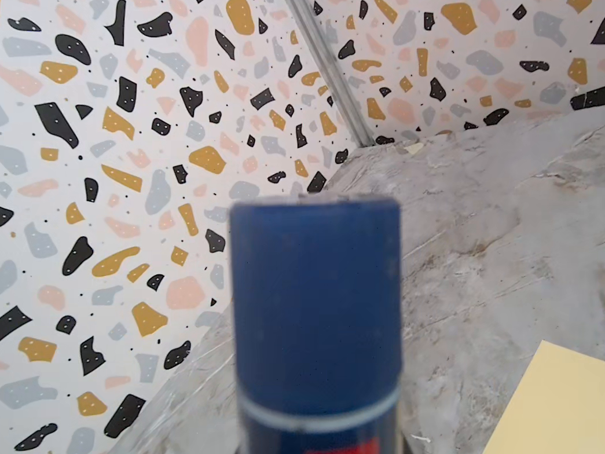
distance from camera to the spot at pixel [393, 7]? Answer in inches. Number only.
26.6
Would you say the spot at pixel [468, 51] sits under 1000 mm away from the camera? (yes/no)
Yes.
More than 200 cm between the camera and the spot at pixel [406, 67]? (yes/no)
No.
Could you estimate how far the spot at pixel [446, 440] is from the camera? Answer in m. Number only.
0.307
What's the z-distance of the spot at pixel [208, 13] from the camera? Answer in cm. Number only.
65.7
